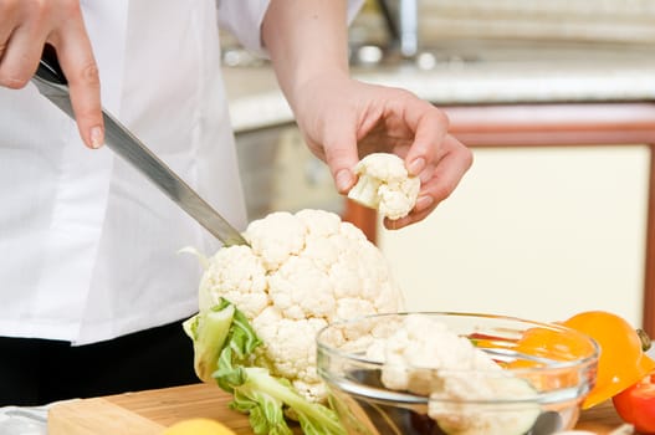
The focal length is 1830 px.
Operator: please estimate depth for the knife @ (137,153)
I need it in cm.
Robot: That's 127.4cm.
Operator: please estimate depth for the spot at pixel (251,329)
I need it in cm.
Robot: That's 127.6cm.
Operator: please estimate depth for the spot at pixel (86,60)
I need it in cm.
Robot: That's 124.2cm.
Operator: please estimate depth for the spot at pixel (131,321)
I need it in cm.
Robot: That's 147.8cm.
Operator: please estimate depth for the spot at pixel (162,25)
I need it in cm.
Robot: That's 151.1cm.
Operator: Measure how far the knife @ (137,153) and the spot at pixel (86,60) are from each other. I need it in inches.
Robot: That's roughly 3.0in.
